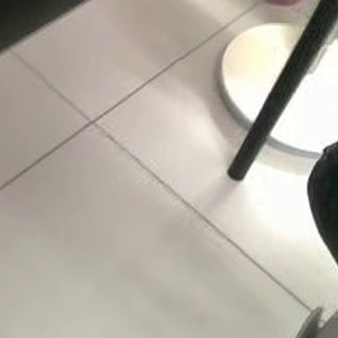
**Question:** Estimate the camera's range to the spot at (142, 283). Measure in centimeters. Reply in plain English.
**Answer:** The distance from the camera to the spot at (142, 283) is 80.9 centimeters.

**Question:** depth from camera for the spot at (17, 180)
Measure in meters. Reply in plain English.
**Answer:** The z-distance from the camera to the spot at (17, 180) is 0.829 meters.

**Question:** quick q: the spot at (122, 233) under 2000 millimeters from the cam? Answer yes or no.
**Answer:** yes

